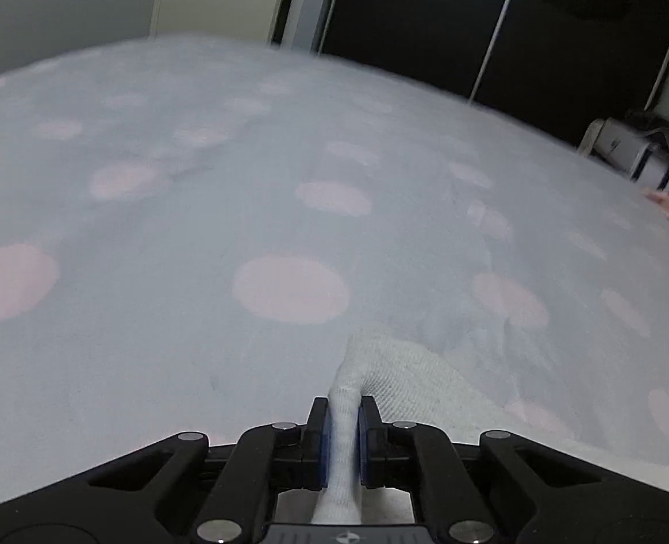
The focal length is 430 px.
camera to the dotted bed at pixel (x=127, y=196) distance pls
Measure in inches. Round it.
12 in.
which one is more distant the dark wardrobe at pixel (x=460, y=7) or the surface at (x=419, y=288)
The dark wardrobe at pixel (x=460, y=7).
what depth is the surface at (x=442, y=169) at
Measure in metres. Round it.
0.53 m.
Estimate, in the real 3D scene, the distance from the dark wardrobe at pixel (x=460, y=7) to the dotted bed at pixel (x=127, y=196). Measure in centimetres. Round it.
200 cm.
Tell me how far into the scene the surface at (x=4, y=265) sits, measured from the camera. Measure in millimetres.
209 mm.
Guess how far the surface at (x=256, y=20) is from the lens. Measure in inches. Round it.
71 in.
